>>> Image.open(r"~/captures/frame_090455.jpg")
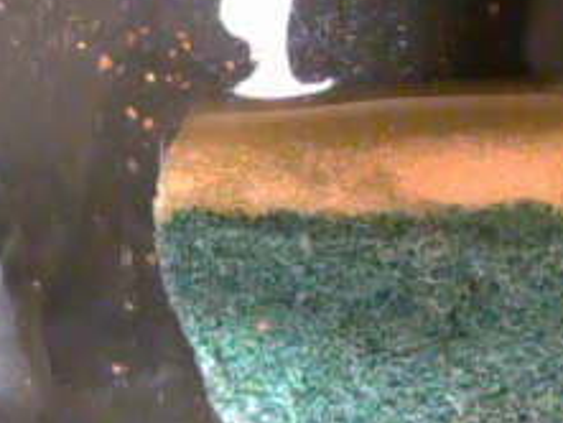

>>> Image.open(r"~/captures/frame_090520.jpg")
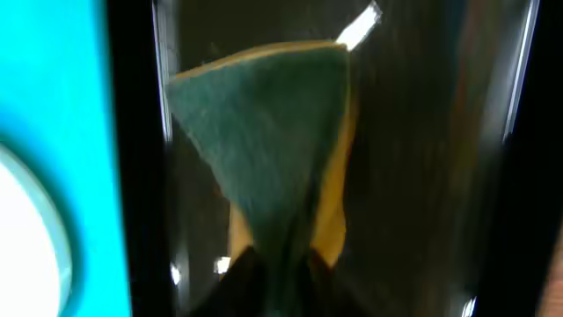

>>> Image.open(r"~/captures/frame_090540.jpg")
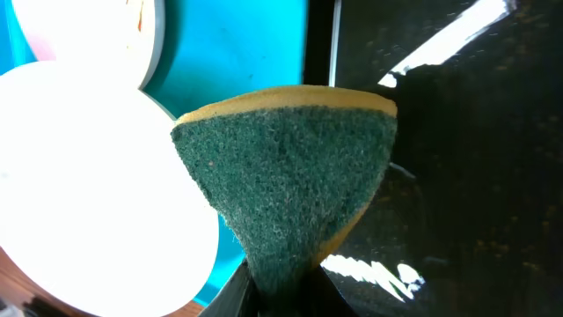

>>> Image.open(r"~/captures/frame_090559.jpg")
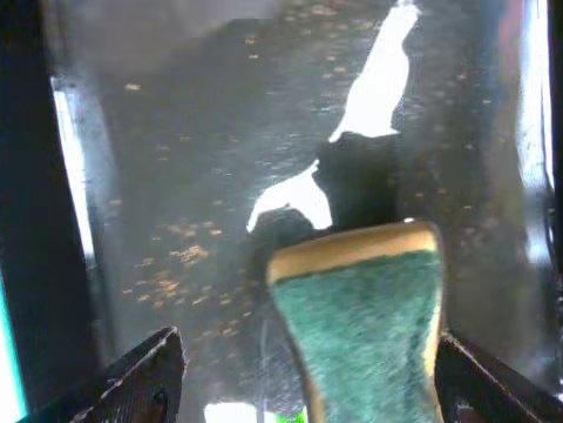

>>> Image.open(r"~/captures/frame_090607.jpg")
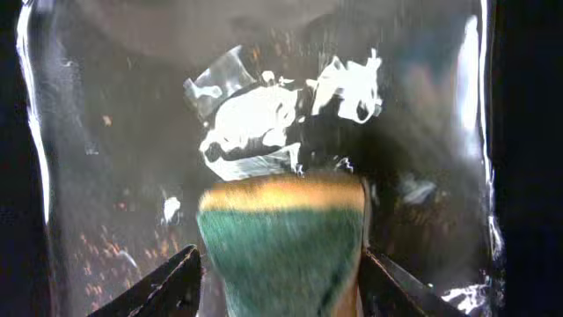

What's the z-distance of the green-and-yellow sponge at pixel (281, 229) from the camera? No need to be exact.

About 8 centimetres.

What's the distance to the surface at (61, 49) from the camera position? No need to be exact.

About 11 centimetres.

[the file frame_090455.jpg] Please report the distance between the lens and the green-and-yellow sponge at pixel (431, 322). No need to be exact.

About 8 centimetres.

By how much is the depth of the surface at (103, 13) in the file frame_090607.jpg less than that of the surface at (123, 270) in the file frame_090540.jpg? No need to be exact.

11 centimetres.

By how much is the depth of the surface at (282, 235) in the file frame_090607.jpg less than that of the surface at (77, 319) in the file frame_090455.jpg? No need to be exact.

3 centimetres.

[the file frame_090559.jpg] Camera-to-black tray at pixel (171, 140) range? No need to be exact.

About 14 centimetres.

